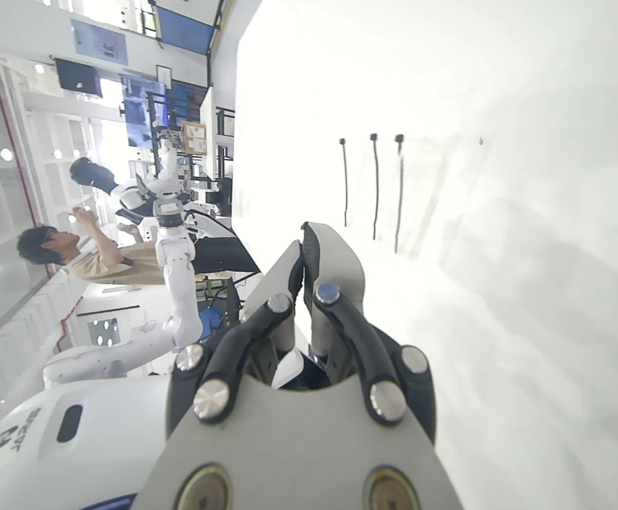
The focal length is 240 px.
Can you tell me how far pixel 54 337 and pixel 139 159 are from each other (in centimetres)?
375.2

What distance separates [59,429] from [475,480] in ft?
2.021

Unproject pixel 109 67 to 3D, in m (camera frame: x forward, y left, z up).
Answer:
(3.652, 3.402, 3.211)

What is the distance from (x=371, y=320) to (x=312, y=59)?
350 mm

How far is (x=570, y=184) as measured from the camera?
11.1cm

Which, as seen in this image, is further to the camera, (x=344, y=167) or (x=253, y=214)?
(x=253, y=214)

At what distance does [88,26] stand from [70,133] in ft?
6.307

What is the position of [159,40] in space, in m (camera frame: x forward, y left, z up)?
(3.691, 2.577, 3.714)

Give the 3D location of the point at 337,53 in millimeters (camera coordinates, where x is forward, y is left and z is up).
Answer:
(254, -35, 237)

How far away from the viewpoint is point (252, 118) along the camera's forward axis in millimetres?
555

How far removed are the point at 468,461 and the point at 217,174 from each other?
264.9 cm

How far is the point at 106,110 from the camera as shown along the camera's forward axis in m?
4.211

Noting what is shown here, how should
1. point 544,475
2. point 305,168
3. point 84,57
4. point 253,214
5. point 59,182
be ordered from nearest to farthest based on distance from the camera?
point 544,475 → point 305,168 → point 253,214 → point 84,57 → point 59,182

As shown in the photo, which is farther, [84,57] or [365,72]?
[84,57]

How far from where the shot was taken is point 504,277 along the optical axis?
0.138 m

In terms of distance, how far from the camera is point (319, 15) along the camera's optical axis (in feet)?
0.903

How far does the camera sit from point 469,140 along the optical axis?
0.147 metres

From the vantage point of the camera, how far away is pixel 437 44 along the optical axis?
0.158m

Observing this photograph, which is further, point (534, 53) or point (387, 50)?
point (387, 50)

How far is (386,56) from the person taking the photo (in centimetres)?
19.6

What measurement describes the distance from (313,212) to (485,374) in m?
0.251

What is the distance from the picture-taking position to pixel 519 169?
12.7 cm

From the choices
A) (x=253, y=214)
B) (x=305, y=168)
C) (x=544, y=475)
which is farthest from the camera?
(x=253, y=214)
